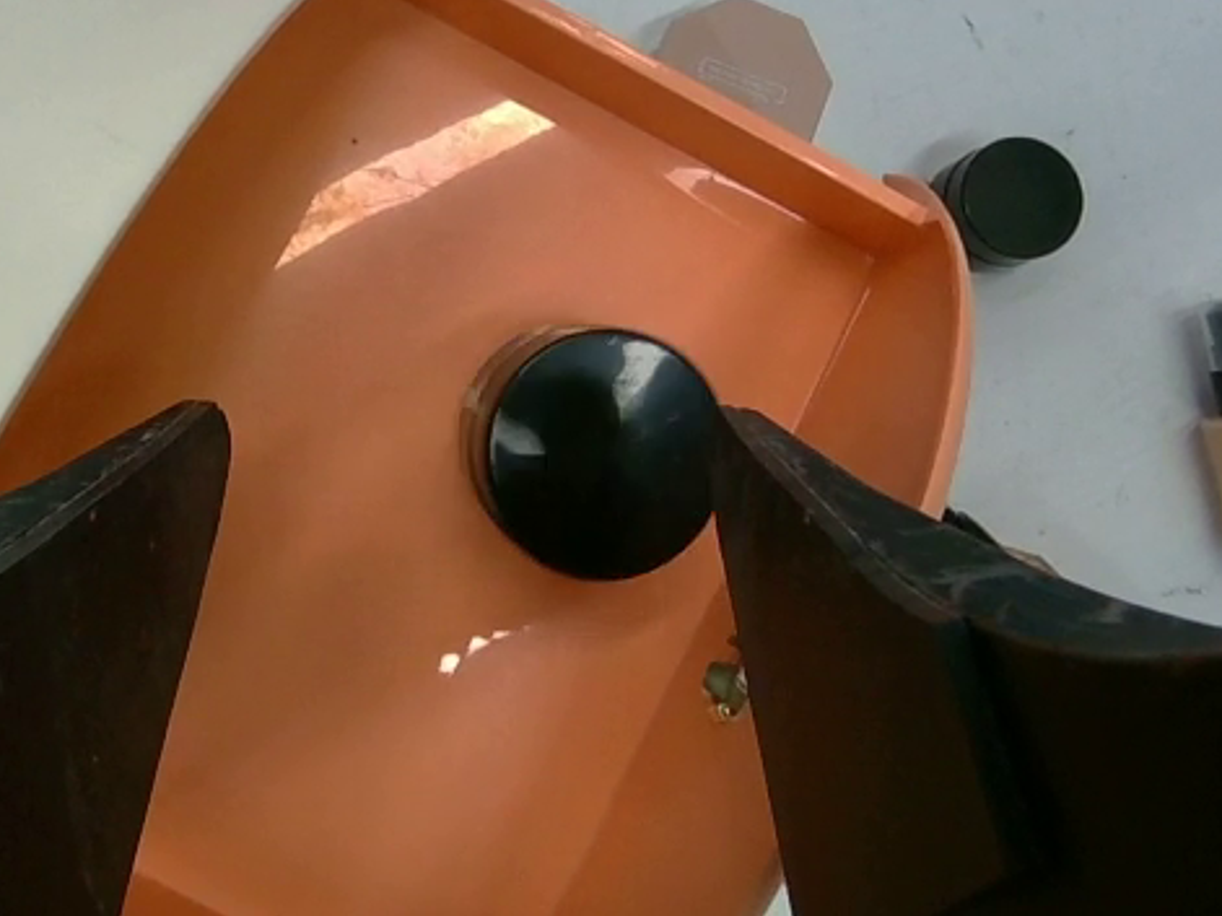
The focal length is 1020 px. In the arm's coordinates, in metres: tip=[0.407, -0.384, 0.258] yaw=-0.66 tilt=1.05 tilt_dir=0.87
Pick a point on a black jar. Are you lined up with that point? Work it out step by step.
Black jar: at (600, 452)
Spot straight below the gripper: (458, 443)
Gap right in the image: about 0.025 m
Gap up in the image: about -0.002 m
Image right, in the arm's axes = (cos(yaw), sin(yaw)) = (cos(-0.66), sin(-0.66)) = (0.790, -0.613)
Image up, in the arm's axes = (-sin(yaw), cos(yaw)) = (0.613, 0.790)
Move = gap right * image right + gap up * image up = 0.025 * (0.790, -0.613) + (-0.002) * (0.613, 0.790) = (0.019, -0.017) m
New position = tip + move = (0.407, -0.384) + (0.019, -0.017) = (0.426, -0.401) m
Distance to move = sqrt(0.019^2 + (-0.017)^2) = 0.025 m
Lined up (within 0.02 m)? 0.025 >= 0.02, so no
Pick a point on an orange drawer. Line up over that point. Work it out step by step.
Orange drawer: at (341, 333)
Spot straight below the gripper: (458, 443)
Gap right in the image: about -0.024 m
Gap up in the image: about 0.022 m
Image right, in the arm's axes = (cos(yaw), sin(yaw)) = (cos(-0.66), sin(-0.66)) = (0.790, -0.613)
Image up, in the arm's axes = (-sin(yaw), cos(yaw)) = (0.613, 0.790)
Move = gap right * image right + gap up * image up = -0.024 * (0.790, -0.613) + 0.022 * (0.613, 0.790) = (-0.005, 0.032) m
New position = tip + move = (0.407, -0.384) + (-0.005, 0.032) = (0.402, -0.352) m
Distance to move = sqrt((-0.005)^2 + 0.032^2) = 0.032 m
Already lined up (within 0.02 m)? 0.032 >= 0.02, so no
